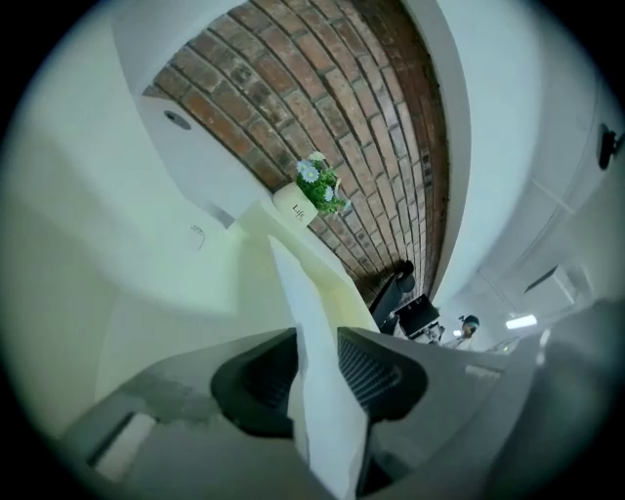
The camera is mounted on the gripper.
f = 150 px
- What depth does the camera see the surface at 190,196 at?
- 12.7 centimeters.
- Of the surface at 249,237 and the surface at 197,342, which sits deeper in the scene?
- The surface at 249,237 lies farther out.
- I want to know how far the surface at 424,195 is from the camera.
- About 58.3 centimeters from the camera.
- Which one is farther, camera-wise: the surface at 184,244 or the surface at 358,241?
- The surface at 358,241, by depth.
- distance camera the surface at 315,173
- That's 30.3 centimeters.
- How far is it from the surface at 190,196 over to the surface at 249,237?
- approx 8.2 centimeters
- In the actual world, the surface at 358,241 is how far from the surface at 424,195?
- It's about 39.4 centimeters.
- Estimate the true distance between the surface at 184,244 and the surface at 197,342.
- Looks like 7.5 centimeters.
